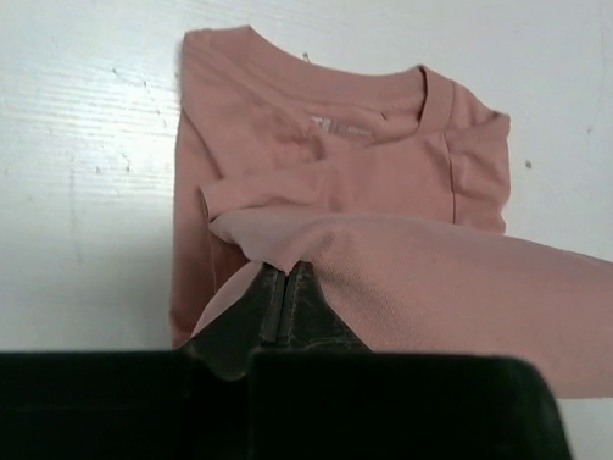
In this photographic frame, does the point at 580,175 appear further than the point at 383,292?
Yes

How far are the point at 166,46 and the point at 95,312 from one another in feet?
0.563

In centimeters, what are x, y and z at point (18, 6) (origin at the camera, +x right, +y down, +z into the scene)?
(-16.7, -12.9, 27.2)

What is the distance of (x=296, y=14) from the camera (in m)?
0.323

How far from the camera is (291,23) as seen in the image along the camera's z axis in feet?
1.059

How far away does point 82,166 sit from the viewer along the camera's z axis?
11.31 inches

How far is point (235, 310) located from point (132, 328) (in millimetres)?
226

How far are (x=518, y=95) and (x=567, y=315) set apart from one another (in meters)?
0.266

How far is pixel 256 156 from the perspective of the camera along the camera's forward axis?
31.7 centimetres

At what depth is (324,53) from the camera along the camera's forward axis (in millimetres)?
331

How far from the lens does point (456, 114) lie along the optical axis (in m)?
0.365

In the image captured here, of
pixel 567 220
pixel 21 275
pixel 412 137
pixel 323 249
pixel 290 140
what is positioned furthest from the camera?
pixel 567 220

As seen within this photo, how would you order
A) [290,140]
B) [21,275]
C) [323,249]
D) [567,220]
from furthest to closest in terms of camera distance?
[567,220]
[290,140]
[21,275]
[323,249]

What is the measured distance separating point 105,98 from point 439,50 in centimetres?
24.2

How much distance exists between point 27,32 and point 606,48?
0.451m

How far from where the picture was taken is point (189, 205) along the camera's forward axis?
1.008 ft

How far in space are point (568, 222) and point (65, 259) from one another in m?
0.393

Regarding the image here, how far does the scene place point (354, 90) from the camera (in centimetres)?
34.0

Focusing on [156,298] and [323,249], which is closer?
[323,249]

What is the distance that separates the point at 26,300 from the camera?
0.926ft

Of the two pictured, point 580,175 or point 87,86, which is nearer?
point 87,86

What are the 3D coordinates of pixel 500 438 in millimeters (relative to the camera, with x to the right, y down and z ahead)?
(13, 14, 31)

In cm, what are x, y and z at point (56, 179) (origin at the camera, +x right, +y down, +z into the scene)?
(-14.9, -3.0, 28.3)
